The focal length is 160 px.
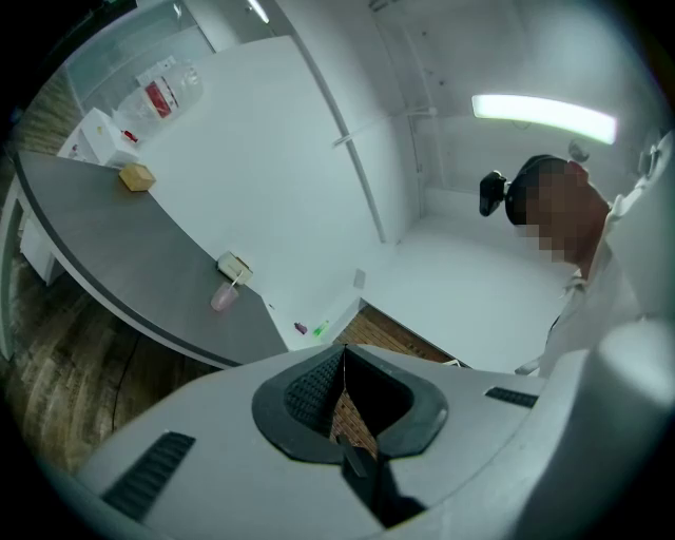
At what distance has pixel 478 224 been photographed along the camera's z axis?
62.03 inches

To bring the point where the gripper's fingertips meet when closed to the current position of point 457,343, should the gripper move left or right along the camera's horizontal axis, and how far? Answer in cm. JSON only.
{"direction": "right", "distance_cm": 96.6}

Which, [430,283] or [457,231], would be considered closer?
[430,283]

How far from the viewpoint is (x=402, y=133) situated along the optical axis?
51.49 inches

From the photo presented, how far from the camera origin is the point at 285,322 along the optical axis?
114.6 cm

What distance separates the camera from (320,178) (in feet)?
3.54

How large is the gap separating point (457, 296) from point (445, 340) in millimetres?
427

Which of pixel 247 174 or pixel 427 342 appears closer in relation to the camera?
pixel 247 174

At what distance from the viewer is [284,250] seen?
1.13 metres

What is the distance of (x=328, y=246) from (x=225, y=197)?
0.86 meters

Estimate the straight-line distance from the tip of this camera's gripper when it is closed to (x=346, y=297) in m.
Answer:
1.60

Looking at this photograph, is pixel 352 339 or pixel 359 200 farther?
pixel 352 339

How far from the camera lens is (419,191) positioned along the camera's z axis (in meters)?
1.84

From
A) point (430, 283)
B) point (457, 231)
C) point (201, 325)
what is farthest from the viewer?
point (457, 231)

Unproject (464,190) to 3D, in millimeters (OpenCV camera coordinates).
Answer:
(1511, -923, 1494)

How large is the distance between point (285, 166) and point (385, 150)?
98.4cm

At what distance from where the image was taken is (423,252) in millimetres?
1724

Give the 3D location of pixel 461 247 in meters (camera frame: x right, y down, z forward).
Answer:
(1.408, -0.231, 1.545)

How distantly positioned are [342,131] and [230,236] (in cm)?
111.3

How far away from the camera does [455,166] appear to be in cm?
144.1

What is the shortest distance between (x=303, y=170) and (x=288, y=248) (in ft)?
1.86

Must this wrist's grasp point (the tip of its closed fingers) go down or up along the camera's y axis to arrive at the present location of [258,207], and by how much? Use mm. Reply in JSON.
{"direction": "up", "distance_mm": 433}

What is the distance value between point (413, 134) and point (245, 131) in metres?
1.73

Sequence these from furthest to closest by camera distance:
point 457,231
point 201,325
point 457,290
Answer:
point 457,231
point 457,290
point 201,325

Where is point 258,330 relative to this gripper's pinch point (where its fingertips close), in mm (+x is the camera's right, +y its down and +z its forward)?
(-375, 241, 559)

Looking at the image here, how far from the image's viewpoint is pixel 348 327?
65.67 inches

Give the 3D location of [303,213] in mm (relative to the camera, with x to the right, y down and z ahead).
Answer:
(-251, -394, 1112)
